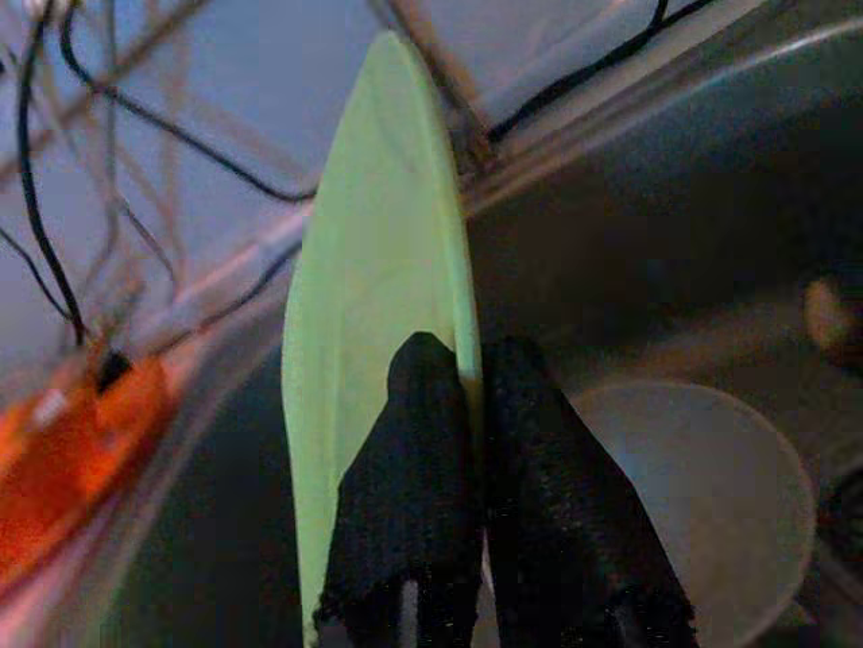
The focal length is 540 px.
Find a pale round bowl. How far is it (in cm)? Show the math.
Position in the image: (709, 500)
Edges: (661, 381), (780, 611)
Apparent span = sqrt((780 - 661)^2 + (611 - 381)^2) = 259 px
True span: about 14.3 cm
Distance from the camera = focal length * true span / apparent span = 540 * 14.3 / 259 = 29.8 cm
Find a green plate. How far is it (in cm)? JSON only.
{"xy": [378, 297], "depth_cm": 17.5}
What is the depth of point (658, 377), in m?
0.393
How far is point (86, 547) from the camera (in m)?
0.303
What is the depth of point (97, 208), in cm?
42.0
